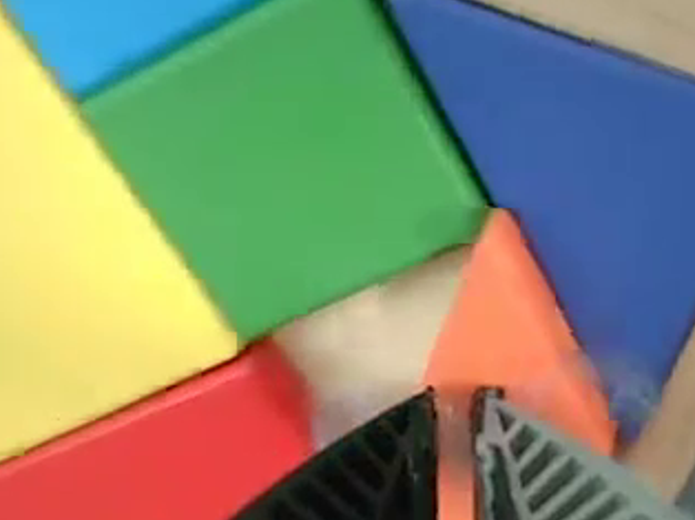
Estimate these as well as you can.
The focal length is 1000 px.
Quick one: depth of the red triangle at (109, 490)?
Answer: Around 14.0 centimeters
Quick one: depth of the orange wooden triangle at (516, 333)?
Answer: Around 12.0 centimeters
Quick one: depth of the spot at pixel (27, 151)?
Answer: Around 11.9 centimeters
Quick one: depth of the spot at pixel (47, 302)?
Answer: Around 12.7 centimeters
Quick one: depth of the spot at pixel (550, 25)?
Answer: Around 10.5 centimeters
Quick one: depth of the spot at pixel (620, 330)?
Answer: Around 11.9 centimeters
